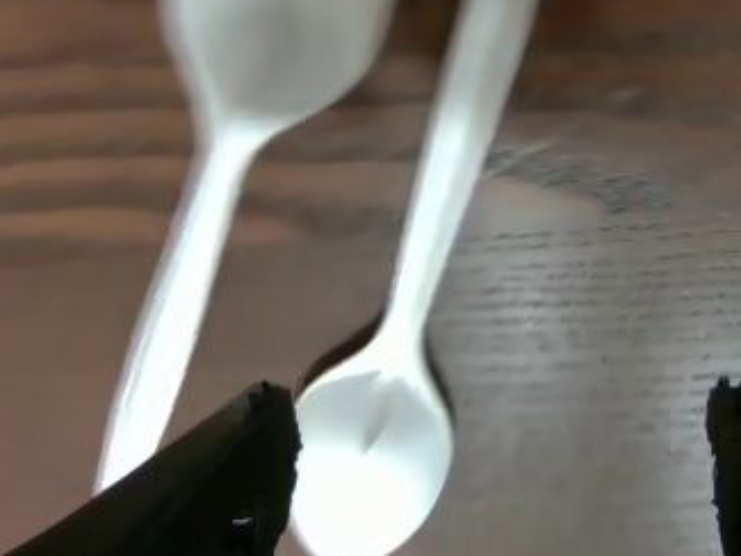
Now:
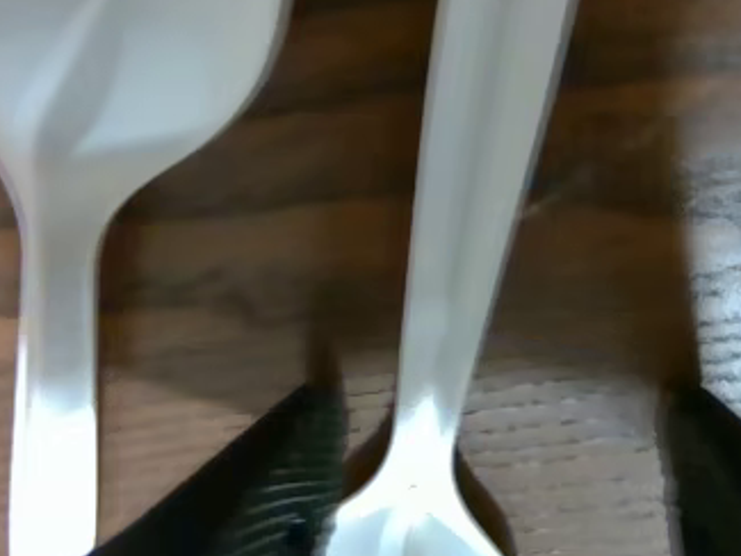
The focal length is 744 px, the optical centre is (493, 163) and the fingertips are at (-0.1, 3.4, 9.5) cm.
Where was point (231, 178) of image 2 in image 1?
[312, 142]
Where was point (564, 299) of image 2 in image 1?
[494, 237]
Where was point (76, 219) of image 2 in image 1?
[234, 150]
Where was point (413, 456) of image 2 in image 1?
[396, 335]
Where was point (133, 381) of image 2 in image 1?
[234, 262]
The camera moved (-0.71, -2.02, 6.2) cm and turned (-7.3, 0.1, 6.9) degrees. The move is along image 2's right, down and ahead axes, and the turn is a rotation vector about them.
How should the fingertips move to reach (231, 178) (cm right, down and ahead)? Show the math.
Match in image 1: (312, 142)
Lens distortion: small
With the camera's turn undone = (312, 142) rotated by (7.3, -0.1, -6.9) degrees = (302, 69)
Parallax in y = 69 - 178 = -109 px
Pixels from centre = 69 - 163 = -94 px
Depth = (focal length · move down - pixels from centre · move ahead) / parallax = (744 · (-2.02) - (-94) · 6.2) / (-109) = (-1502.88 - (-582.8)) / (-109) = -920.08 / (-109) = 8.4 cm
Right of the camera = (x - centre x) · depth / focal length = (231 - 493) · 8.4 / 744 = -3.0 cm
Down from the camera = (y - centre y) · depth / focal length = (178 - 163) · 8.4 / 744 = 0.2 cm
Offset = (right, down, depth) - fingertips = (-3.0, 0.2, 8.4) - (-0.1, 3.4, 9.5) = (-2.9, -3.2, -1.1) cm
Between the fingers? no
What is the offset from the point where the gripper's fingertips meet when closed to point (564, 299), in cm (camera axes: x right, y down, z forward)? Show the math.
Match in image 1: (494, 237)
Lens distortion: small
With the camera's turn undone = (494, 237) rotated by (7.3, -0.1, -6.9) degrees = (496, 142)
Parallax in y = 142 - 299 = -157 px
Pixels from centre = 142 - 163 = -21 px
Depth = (focal length · move down - pixels from centre · move ahead) / parallax = (744 · (-2.02) - (-21) · 6.2) / (-157) = (-1502.88 - (-130.2)) / (-157) = -1372.68 / (-157) = 8.7 cm
Right of the camera = (x - centre x) · depth / focal length = (564 - 493) · 8.7 / 744 = 0.8 cm
Down from the camera = (y - centre y) · depth / focal length = (299 - 163) · 8.7 / 744 = 1.6 cm
Offset = (right, down, depth) - fingertips = (0.8, 1.6, 8.7) - (-0.1, 3.4, 9.5) = (0.9, -1.8, -0.8) cm
Between the fingers? no
